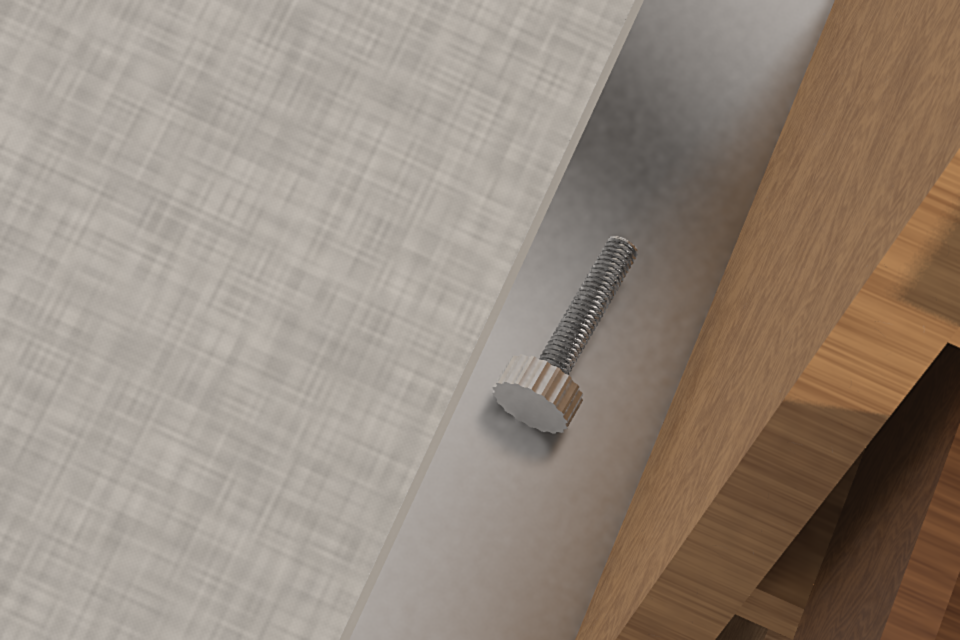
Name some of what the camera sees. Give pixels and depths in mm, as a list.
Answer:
- bolt (547, 376): 841 mm

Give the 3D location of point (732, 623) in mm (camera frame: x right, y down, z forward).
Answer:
(53, 64, 790)

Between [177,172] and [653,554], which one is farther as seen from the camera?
[177,172]

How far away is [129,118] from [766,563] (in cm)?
96.6

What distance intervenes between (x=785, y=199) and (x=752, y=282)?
0.02 meters

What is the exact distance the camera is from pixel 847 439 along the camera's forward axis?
0.62m

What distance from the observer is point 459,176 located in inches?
63.99

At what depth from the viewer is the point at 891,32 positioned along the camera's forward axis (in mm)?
713

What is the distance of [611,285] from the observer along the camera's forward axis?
2.817 feet

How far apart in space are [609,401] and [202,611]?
2.271ft

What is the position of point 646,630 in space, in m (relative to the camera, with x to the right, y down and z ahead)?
(0.032, 0.060, 0.722)

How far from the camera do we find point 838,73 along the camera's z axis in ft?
2.62

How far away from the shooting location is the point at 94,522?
153.8 centimetres

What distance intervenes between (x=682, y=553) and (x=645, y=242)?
20.5 centimetres

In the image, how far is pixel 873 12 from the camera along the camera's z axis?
2.550 feet

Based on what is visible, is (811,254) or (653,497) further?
(653,497)

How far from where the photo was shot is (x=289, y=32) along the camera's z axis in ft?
5.37

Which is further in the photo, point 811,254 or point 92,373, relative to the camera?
point 92,373
